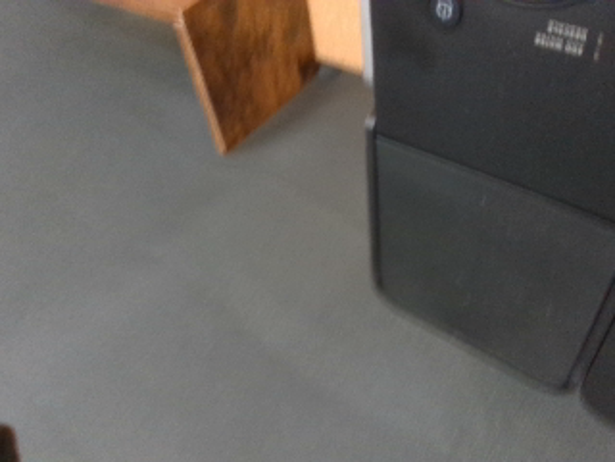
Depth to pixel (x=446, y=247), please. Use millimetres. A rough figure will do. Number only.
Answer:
281
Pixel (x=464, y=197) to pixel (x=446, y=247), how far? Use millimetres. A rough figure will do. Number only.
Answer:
37
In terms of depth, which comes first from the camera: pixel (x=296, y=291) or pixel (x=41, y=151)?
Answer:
pixel (x=296, y=291)
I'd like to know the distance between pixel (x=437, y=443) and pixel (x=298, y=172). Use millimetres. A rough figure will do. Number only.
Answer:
291
